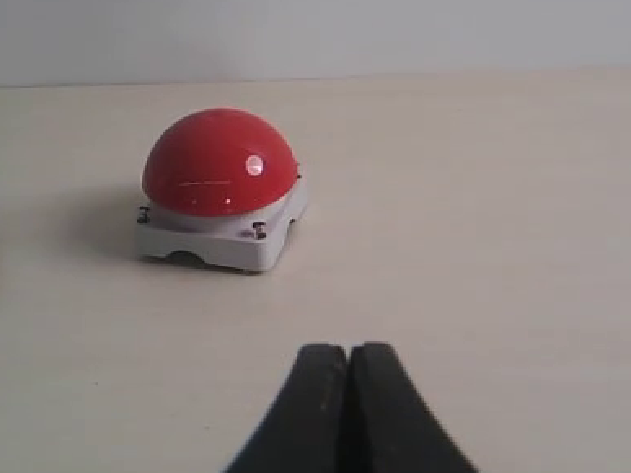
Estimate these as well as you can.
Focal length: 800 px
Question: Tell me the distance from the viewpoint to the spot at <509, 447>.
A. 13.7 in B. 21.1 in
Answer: A

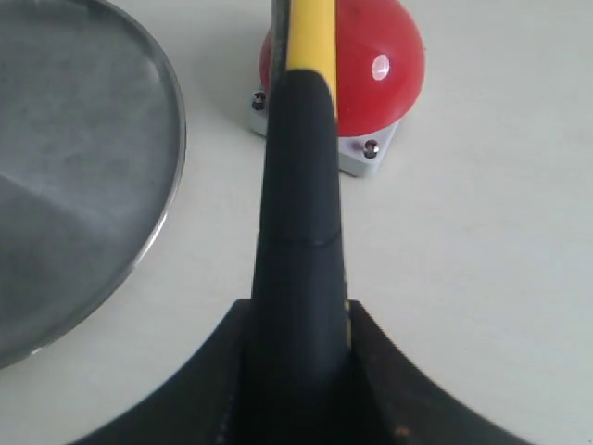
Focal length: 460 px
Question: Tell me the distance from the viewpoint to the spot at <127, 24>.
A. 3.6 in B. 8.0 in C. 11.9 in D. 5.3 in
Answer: C

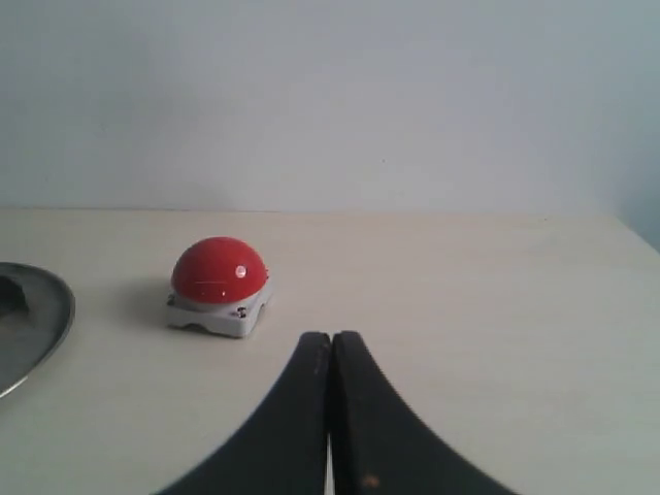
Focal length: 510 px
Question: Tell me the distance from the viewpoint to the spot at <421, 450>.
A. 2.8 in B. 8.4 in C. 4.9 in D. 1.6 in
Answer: A

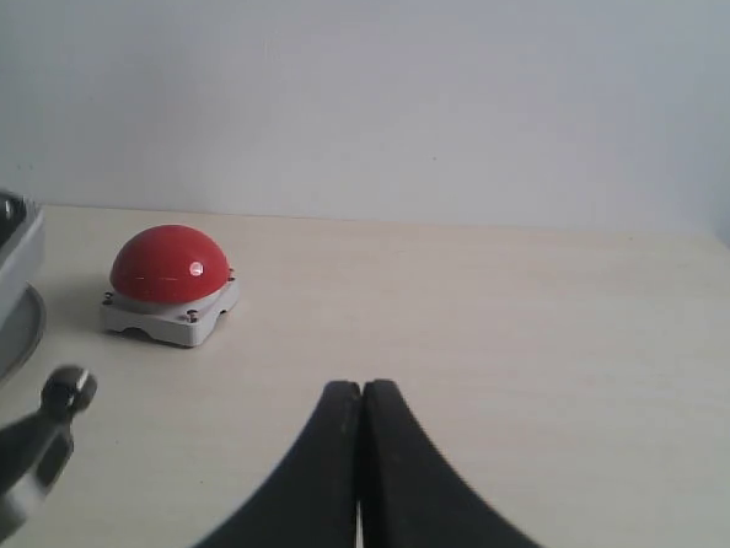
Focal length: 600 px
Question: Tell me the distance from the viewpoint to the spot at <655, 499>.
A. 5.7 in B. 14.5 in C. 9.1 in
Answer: B

